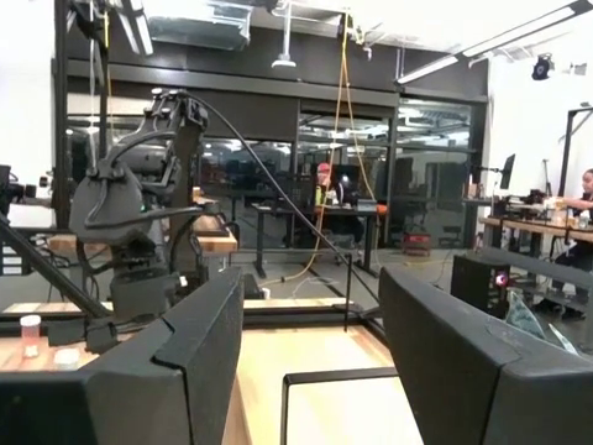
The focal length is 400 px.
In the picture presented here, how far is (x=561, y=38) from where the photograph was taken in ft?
15.37

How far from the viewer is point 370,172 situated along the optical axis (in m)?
4.92

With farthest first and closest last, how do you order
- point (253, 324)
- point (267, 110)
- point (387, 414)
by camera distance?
point (267, 110)
point (253, 324)
point (387, 414)

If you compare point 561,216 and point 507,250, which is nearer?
point 561,216

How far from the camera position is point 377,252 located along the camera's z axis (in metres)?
4.94

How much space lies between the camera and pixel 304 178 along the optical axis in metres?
4.50

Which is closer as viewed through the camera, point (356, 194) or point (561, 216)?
point (561, 216)

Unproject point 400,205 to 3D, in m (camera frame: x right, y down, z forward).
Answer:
(1.270, -0.204, 5.010)

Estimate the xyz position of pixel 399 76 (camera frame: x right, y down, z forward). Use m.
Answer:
(1.261, -1.794, 5.013)

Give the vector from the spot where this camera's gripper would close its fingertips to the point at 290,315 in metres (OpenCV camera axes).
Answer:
(-0.018, 0.172, 0.723)

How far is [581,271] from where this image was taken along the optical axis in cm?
292.3

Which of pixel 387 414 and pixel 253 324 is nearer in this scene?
pixel 387 414

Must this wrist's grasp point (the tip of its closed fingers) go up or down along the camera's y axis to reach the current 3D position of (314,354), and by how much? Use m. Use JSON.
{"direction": "down", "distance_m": 0.171}

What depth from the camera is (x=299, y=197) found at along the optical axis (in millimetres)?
4522

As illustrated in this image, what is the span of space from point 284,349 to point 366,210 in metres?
3.91

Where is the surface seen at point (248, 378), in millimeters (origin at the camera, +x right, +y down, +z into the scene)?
(-60, 196, 506)

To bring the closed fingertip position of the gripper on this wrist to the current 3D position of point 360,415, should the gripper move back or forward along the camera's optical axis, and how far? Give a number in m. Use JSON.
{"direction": "forward", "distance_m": 0.308}

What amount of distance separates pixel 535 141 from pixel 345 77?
2.31 meters

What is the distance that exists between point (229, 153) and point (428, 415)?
448.8 cm

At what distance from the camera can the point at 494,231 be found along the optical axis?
361.5 cm

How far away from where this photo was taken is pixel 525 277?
12.270 feet

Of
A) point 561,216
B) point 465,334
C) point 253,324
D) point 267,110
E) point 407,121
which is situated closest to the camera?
point 465,334

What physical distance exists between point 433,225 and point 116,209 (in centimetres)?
508.7

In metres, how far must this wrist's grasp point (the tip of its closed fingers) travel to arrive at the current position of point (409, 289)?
0.03

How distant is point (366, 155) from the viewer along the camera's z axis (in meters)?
4.91

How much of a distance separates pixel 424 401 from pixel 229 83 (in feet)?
15.46

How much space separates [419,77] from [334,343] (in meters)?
5.06
